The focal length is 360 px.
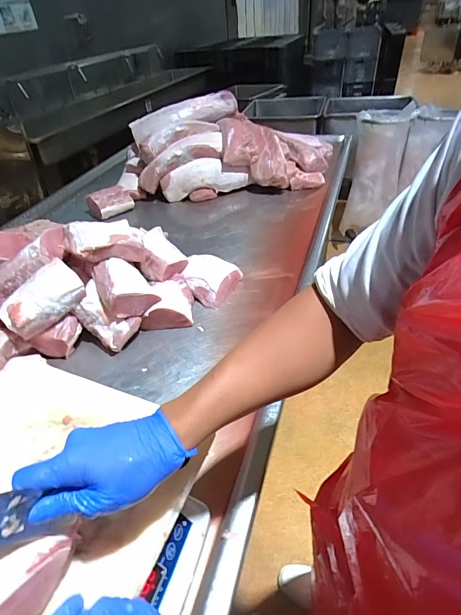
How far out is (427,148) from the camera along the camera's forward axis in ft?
8.031

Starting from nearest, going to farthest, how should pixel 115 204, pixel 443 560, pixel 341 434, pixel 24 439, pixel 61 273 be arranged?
pixel 443 560 < pixel 24 439 < pixel 61 273 < pixel 115 204 < pixel 341 434

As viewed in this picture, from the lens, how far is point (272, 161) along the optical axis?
1.361m

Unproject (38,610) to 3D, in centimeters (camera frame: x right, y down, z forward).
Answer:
(-17.2, 27.0, 32.3)

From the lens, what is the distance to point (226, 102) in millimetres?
1558

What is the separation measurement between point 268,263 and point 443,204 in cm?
82.7

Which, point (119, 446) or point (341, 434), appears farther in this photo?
point (341, 434)

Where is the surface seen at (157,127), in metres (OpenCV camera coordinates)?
(-0.299, -0.738, 1.483)

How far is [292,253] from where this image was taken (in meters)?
1.138

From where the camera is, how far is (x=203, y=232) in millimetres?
1567

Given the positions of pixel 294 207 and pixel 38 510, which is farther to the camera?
pixel 294 207

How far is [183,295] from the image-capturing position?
2.978 feet

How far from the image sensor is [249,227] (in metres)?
1.325

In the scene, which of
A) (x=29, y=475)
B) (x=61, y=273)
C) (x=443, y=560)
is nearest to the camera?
(x=443, y=560)

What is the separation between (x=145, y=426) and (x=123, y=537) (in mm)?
136

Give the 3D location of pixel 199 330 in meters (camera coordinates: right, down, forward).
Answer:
(-0.075, 0.053, 0.860)

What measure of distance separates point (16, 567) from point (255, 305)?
0.704m

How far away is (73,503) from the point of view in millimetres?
305

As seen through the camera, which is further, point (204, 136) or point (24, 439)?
point (204, 136)

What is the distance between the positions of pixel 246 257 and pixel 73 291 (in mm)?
500

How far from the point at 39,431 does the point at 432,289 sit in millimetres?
485

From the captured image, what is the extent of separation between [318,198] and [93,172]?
3.648 ft

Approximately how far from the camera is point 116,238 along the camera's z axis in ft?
2.724
